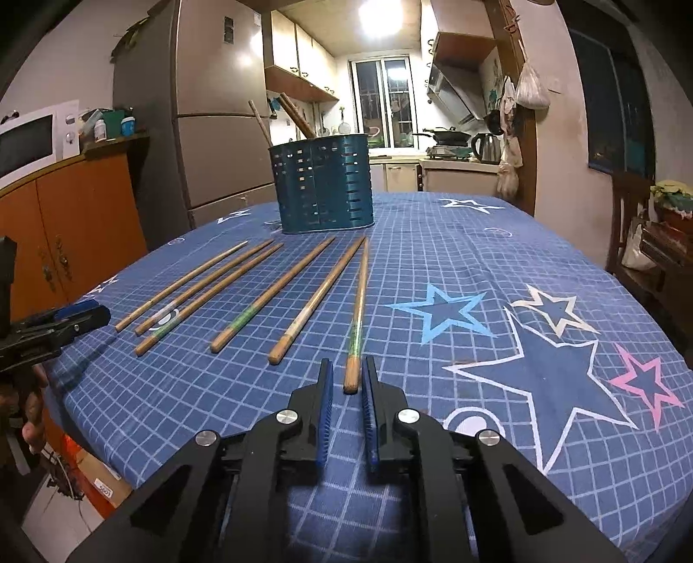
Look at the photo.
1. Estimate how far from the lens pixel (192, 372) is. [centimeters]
Along the camera's viewing axis, pixel (192, 372) is 14.3cm out.
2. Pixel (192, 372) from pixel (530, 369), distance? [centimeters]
Taking depth into account, pixel (192, 372) and pixel (530, 369) are 19.8cm apart.
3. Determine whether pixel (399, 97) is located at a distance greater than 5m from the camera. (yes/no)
no
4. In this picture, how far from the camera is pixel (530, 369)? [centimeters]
Along the camera's viewing axis, pixel (530, 369) is 11.5cm out.
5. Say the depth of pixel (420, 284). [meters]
The camera sees pixel (420, 284) at a depth of 0.215m.
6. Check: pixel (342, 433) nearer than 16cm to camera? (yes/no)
yes
